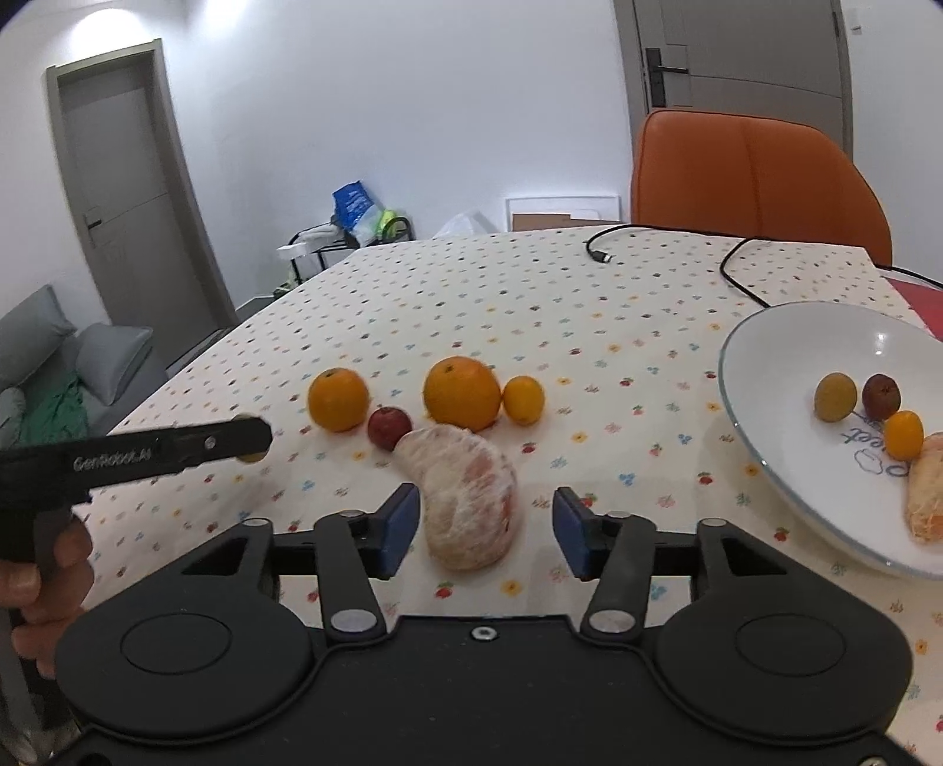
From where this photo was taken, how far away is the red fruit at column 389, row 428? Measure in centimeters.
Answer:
23.1 cm
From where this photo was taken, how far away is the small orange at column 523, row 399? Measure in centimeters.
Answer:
23.1 cm
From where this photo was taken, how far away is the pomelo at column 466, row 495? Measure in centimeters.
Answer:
16.6 cm
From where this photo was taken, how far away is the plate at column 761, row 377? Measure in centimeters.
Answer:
20.2 cm
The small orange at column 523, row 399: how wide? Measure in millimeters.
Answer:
23 mm
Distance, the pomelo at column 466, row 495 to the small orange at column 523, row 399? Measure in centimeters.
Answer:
7.9 cm
